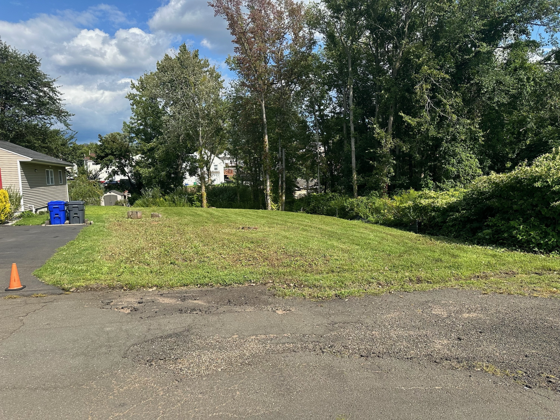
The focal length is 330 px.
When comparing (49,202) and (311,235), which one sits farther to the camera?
(49,202)

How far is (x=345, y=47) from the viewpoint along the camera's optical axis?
20.2 metres

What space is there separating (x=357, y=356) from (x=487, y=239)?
7.40m

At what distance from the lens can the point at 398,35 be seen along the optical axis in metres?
19.0

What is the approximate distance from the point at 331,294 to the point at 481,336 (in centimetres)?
216

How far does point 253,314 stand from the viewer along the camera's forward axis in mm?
4641

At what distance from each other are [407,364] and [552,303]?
3.08 m

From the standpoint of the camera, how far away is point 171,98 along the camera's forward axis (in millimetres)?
23562

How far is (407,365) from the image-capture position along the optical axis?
10.8 feet

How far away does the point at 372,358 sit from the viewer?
11.3 ft

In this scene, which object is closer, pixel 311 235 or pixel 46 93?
pixel 311 235

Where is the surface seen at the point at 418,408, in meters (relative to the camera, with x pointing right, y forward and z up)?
(1.11, 2.67, -1.60)

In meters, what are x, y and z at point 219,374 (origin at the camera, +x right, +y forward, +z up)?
(-0.58, 3.18, -1.57)

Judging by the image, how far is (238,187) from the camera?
93.3 feet

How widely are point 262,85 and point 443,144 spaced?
38.4ft

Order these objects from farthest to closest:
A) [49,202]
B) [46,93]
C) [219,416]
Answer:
[46,93] > [49,202] > [219,416]

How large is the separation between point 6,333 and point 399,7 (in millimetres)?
21187

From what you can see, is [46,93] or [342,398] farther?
[46,93]

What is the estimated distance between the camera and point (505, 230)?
8.76 m

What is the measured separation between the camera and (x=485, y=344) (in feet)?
12.0

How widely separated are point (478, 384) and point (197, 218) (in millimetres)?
13576

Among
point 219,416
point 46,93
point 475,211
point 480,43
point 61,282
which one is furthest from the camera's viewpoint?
point 46,93

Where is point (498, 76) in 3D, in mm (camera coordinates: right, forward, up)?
(11041, 16797, 6753)
